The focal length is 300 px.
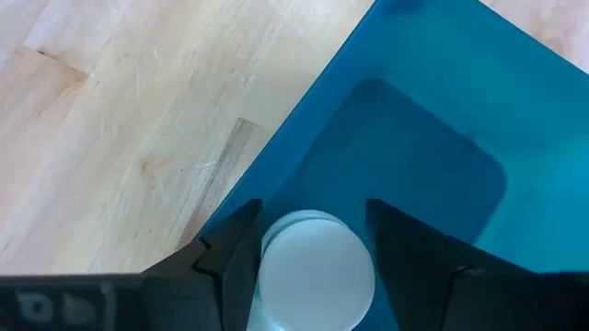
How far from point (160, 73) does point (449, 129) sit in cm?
17.1

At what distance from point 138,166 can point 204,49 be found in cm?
7.8

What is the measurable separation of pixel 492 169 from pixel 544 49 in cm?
7.8

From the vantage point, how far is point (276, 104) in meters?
0.174

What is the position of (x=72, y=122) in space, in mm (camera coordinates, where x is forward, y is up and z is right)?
(167, 23, -123)

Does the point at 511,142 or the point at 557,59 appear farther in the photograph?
the point at 511,142

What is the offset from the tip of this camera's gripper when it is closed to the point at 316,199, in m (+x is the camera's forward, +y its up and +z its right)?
(0.056, -0.001, 0.003)

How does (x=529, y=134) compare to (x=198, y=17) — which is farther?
(x=198, y=17)

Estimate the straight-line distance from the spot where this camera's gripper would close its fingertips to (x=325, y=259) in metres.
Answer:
0.031

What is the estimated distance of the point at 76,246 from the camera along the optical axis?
0.514 ft

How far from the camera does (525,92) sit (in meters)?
0.130

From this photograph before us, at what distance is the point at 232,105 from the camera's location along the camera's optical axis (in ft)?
0.566

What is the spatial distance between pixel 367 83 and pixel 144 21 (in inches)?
5.44

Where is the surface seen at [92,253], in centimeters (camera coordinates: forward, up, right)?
(15.7, -4.7, -10.5)

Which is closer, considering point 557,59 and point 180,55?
point 557,59

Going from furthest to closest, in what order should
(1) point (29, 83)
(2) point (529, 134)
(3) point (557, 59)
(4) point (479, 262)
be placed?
(1) point (29, 83)
(2) point (529, 134)
(3) point (557, 59)
(4) point (479, 262)

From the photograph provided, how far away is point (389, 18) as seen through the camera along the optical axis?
0.132 meters

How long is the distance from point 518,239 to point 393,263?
0.368 feet

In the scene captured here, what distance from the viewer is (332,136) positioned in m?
0.170

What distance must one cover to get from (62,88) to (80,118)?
0.021m

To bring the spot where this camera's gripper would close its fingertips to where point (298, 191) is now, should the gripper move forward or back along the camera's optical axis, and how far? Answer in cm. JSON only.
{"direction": "forward", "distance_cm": 5.6}

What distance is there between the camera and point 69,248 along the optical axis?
156 millimetres

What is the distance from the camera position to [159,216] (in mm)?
161

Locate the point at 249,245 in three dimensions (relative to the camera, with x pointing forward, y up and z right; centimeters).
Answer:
(8.4, -2.3, -1.2)

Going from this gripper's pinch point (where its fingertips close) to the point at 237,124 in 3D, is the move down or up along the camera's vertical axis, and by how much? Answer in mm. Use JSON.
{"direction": "up", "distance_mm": 41}

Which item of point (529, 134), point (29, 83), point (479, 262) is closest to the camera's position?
point (479, 262)

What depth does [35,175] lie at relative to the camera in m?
0.162
